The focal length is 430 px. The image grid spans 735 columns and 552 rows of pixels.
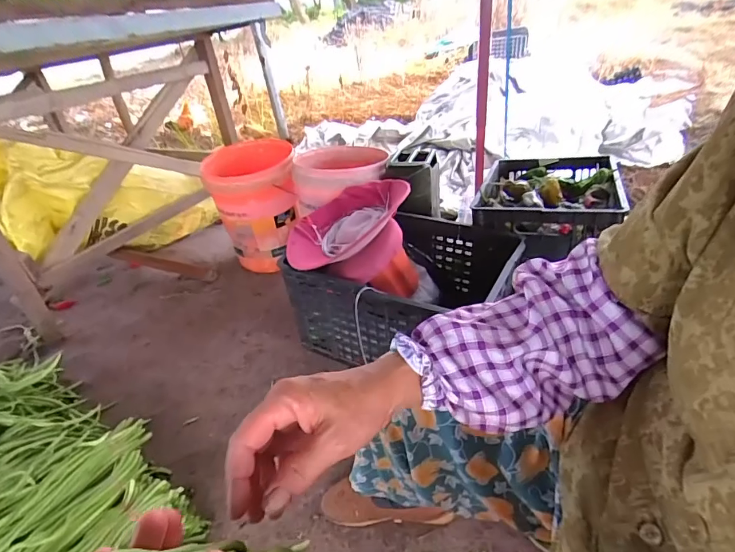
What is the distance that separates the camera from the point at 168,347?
119.9cm

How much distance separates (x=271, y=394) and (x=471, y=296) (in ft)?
3.037

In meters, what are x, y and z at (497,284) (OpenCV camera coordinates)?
(0.269, 0.018, 0.893)

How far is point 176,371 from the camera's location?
1116mm

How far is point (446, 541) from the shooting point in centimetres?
69.7

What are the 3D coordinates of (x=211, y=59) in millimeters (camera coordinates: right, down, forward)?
(-570, -789, 1578)

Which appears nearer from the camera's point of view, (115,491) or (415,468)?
(415,468)

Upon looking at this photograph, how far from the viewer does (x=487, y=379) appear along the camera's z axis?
326 mm

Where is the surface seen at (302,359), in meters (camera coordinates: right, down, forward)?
(-0.166, 0.212, 1.100)

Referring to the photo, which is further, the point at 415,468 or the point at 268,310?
the point at 268,310

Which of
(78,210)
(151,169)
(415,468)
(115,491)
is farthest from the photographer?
(151,169)

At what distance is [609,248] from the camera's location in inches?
11.83

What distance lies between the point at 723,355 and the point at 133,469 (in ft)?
2.937

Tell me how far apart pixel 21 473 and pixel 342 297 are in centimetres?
65.9

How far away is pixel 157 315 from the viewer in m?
1.327

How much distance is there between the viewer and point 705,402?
0.730 ft

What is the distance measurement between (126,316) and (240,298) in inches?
13.90

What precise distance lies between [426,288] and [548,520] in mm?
679

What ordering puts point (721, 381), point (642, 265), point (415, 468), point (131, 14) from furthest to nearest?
point (131, 14) → point (415, 468) → point (642, 265) → point (721, 381)

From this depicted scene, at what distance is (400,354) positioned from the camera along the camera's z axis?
1.037ft

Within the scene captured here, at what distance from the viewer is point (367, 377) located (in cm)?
30.8

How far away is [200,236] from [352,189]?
0.813m

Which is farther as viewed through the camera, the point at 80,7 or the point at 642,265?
the point at 80,7
